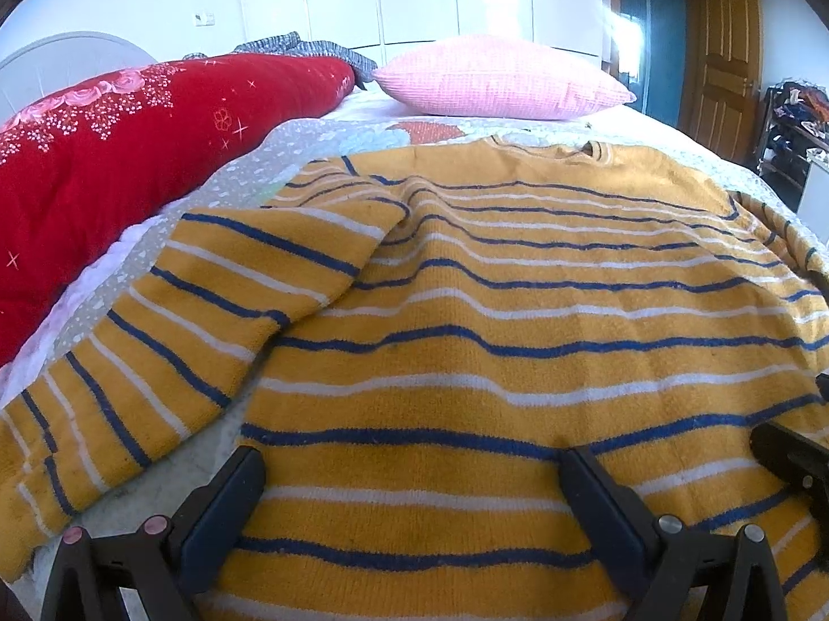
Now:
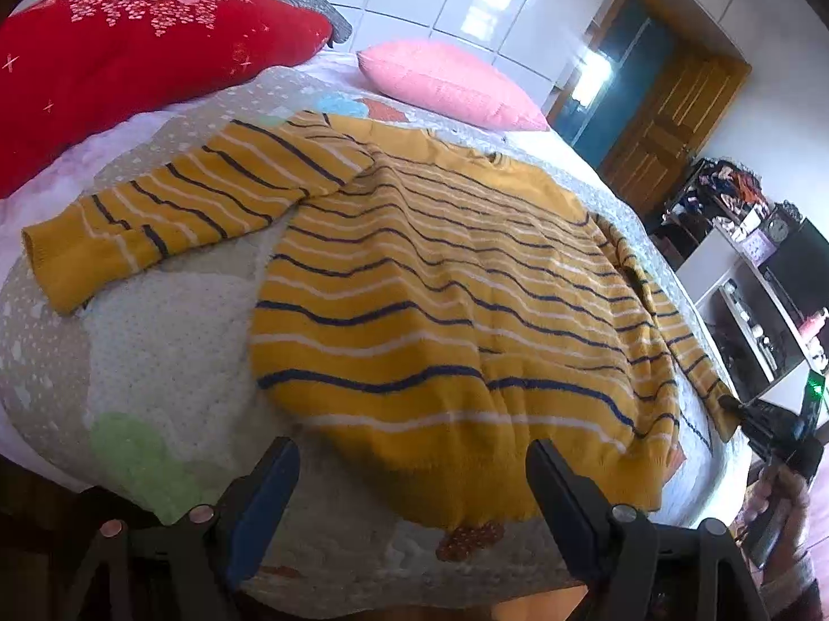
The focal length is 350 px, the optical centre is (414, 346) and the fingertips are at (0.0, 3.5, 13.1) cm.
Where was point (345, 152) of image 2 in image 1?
[353, 211]
